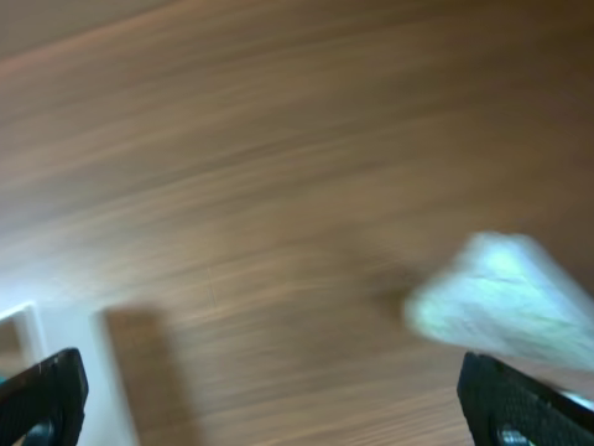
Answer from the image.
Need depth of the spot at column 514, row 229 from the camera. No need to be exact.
About 0.39 m.
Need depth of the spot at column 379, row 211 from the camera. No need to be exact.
About 0.40 m.
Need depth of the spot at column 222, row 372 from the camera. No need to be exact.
About 0.37 m.
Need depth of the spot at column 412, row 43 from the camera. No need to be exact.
About 0.45 m.
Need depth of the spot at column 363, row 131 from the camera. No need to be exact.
About 0.43 m.
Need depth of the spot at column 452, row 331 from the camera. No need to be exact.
About 0.37 m.
